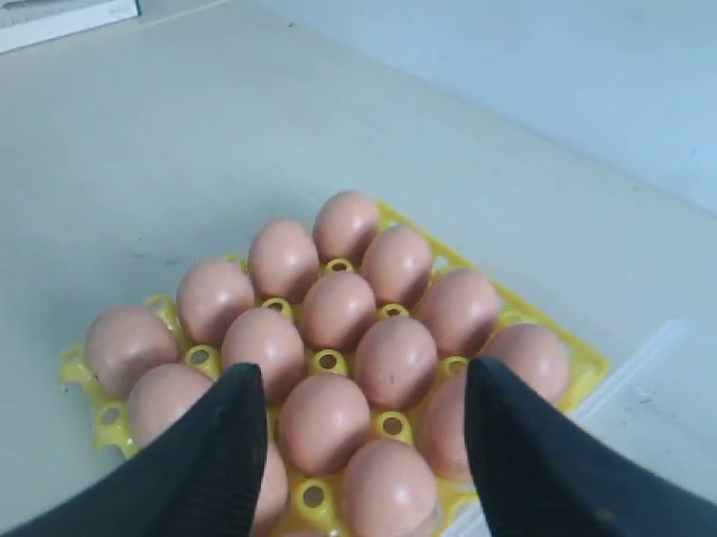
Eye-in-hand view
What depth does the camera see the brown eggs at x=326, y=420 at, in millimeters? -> 90 mm
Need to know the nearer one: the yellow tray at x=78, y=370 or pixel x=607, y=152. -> the yellow tray at x=78, y=370
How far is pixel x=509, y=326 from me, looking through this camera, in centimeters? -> 28.4 cm
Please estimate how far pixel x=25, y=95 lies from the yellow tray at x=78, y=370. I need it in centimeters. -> 40.6 cm
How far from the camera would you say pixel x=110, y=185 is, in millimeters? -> 472 mm
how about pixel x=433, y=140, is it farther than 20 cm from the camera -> yes
